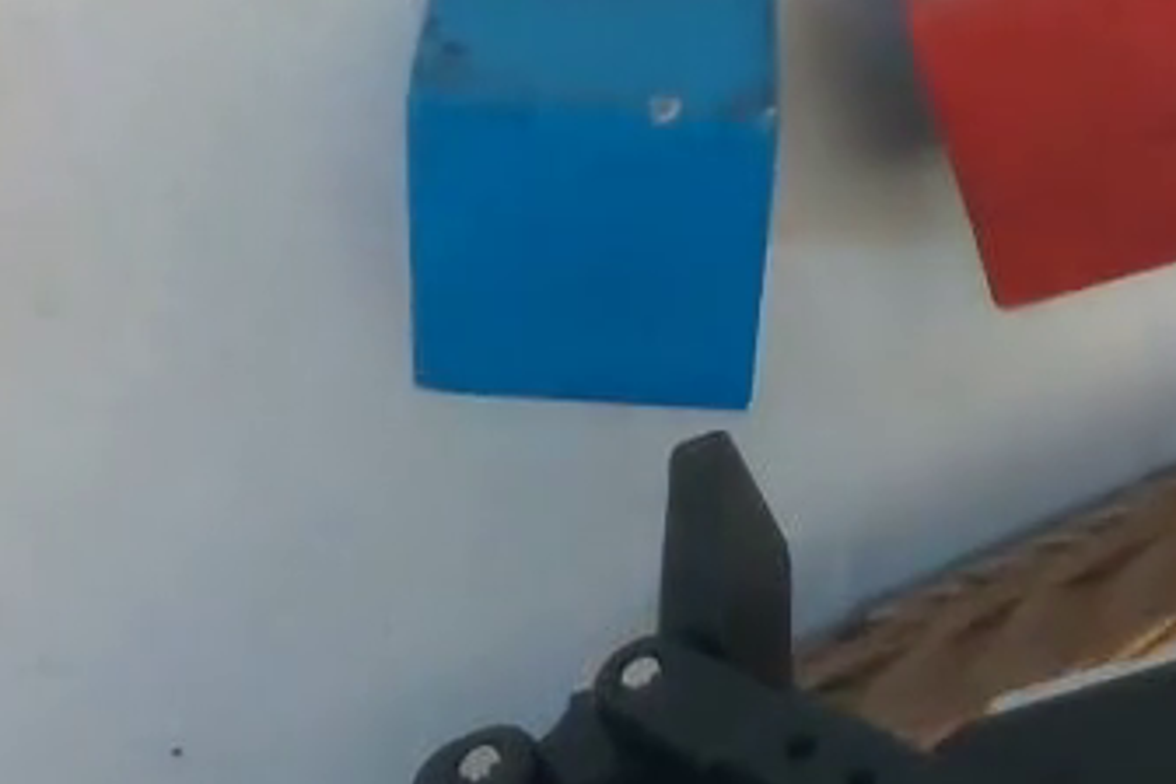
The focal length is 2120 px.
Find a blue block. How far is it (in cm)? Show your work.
Pixel: (593, 173)
Endpoints: (407, 160), (774, 184)
Apparent size = √((774 - 407)² + (184 - 160)²) = 368 px
Actual size ≈ 4.9 cm
Depth = focal length × actual size / apparent size = 2120 × 4.9 / 368 = 28.2 cm
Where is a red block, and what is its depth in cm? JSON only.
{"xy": [1111, 29], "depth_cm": 27.4}
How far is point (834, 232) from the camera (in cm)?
35.3
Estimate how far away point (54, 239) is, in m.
0.351
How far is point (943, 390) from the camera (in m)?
0.375
